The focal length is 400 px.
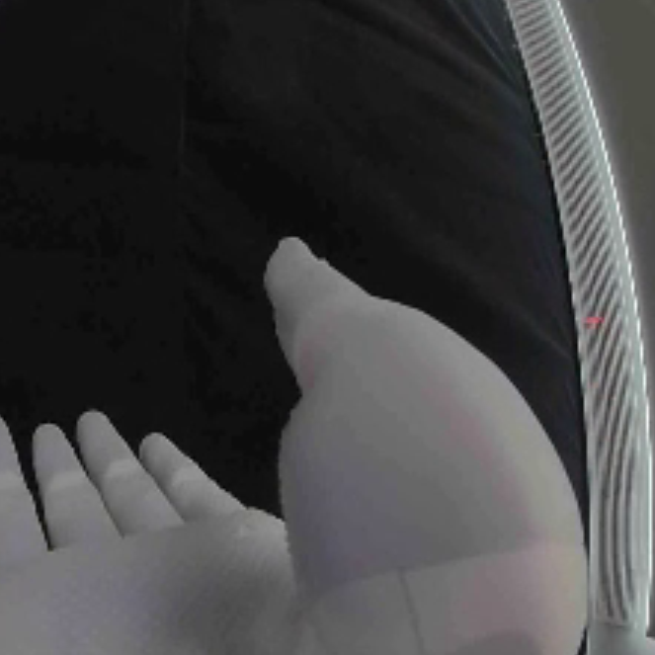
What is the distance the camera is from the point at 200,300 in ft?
2.026

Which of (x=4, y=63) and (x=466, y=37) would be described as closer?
(x=4, y=63)

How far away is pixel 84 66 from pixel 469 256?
94.1cm

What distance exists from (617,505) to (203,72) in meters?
1.502

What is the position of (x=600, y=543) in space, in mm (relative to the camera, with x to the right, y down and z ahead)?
(919, 571, 1107)

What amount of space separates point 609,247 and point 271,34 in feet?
3.878

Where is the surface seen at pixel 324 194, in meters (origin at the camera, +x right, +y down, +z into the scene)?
(-0.004, -0.211, 0.776)

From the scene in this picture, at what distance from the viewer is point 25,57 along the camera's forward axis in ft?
1.585

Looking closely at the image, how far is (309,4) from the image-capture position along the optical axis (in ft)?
2.741

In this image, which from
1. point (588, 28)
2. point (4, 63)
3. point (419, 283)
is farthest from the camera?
point (588, 28)

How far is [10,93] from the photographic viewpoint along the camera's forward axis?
1.536ft

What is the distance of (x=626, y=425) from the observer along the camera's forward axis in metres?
1.100

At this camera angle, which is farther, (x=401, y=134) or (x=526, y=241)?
(x=526, y=241)

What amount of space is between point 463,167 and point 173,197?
80.8 cm

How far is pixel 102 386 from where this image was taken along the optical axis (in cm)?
51.7

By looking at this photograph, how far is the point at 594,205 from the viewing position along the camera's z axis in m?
1.207

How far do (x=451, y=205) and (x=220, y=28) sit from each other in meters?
0.662

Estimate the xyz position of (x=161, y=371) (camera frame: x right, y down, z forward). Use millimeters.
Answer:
(-250, 56, 570)

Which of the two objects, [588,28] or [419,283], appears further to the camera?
[588,28]

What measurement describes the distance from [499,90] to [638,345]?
0.823 meters

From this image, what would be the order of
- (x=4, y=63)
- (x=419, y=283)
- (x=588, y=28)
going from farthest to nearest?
(x=588, y=28), (x=419, y=283), (x=4, y=63)

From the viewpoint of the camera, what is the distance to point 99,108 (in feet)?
1.807

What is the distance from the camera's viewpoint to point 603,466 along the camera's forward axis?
1.152 meters
